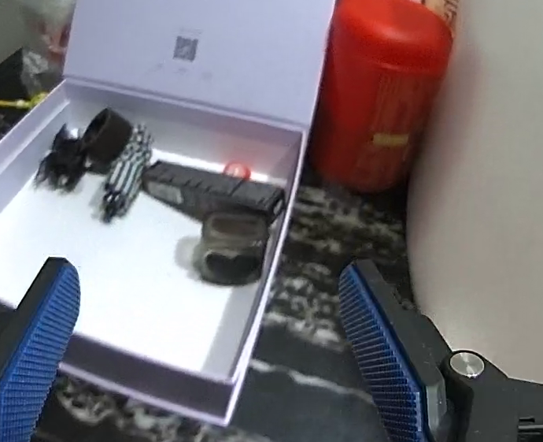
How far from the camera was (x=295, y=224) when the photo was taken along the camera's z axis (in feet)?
1.295

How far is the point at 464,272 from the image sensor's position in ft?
0.965

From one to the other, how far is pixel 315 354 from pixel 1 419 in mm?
264

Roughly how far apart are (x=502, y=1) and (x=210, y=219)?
0.752ft

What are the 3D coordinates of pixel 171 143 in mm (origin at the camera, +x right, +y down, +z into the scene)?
(-88, -68, 417)

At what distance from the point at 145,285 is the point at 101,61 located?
0.200m

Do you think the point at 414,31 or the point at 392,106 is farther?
the point at 392,106

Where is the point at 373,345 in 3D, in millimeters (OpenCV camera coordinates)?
(22, 27, 101)

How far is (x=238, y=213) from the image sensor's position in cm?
32.8

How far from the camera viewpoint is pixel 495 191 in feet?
0.858

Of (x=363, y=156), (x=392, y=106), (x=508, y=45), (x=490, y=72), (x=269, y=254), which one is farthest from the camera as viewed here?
(x=363, y=156)

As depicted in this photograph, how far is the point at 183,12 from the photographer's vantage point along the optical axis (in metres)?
0.365

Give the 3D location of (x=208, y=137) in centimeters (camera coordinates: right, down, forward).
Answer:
(-5.4, -7.1, 40.6)

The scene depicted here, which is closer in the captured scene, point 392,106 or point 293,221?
point 392,106

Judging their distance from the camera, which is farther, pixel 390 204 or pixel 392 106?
pixel 390 204

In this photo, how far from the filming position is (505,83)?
24.2 centimetres

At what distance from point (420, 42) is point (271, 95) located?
125mm

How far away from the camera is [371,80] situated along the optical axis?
345 millimetres

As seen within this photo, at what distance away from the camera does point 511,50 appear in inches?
9.18

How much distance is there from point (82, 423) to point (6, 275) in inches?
4.98

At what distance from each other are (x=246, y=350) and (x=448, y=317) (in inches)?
5.77

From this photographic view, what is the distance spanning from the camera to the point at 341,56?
35.3 cm

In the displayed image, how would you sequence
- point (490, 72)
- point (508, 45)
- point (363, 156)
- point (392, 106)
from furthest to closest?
point (363, 156) → point (392, 106) → point (490, 72) → point (508, 45)
